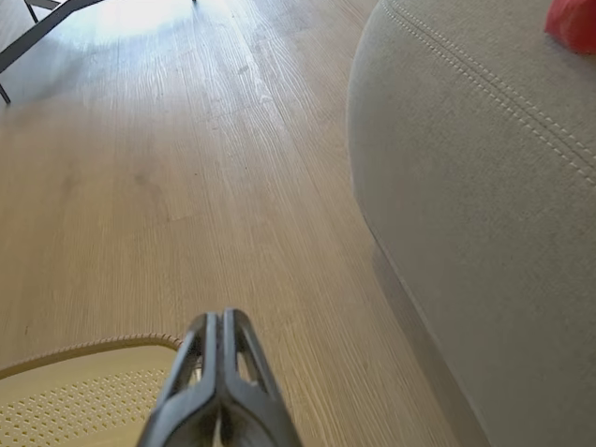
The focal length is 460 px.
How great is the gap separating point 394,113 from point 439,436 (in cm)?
32.4

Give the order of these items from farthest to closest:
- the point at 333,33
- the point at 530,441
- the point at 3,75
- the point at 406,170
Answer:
the point at 3,75 > the point at 333,33 > the point at 406,170 > the point at 530,441

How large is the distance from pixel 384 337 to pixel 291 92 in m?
0.611

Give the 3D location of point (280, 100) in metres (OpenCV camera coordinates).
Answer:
(-0.038, -0.258, 0.994)

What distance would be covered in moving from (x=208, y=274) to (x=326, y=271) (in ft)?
0.571

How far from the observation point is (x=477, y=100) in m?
0.318

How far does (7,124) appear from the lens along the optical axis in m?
1.151

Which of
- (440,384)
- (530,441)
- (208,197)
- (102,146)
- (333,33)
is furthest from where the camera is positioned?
(333,33)

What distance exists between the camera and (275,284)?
654 mm

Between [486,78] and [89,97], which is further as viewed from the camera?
[89,97]

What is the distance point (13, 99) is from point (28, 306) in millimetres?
856

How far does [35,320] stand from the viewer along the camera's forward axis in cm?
66.6

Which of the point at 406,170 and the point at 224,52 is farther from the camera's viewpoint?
the point at 224,52

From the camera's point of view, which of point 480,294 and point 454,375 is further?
point 454,375

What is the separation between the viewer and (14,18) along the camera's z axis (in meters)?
1.796

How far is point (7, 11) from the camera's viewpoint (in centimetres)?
188.1

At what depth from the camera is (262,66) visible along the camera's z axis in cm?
111.0

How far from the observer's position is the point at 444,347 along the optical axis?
0.413m

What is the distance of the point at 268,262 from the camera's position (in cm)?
68.4

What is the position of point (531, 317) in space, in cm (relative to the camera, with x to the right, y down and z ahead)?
(12.9, 5.3, 27.9)

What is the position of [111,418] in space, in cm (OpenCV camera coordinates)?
(-18.9, 20.0, 43.9)

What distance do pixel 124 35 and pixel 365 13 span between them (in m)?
0.742

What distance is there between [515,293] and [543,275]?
0.093 ft
